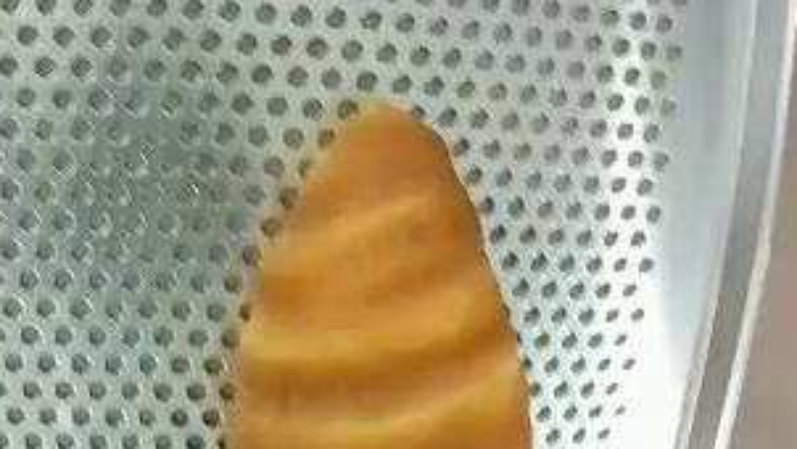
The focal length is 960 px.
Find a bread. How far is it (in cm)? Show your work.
Location: (378, 418)
Edge pixels: (236, 394), (526, 394)
Span in the image = 526 - 236 = 290 px
Physical span ≈ 6.3 cm
Depth = focal length · physical span / span in the image = 960 · 6.3 / 290 = 20.9 cm
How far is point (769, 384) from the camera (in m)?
0.26
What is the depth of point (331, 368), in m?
0.20
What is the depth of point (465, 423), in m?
0.19
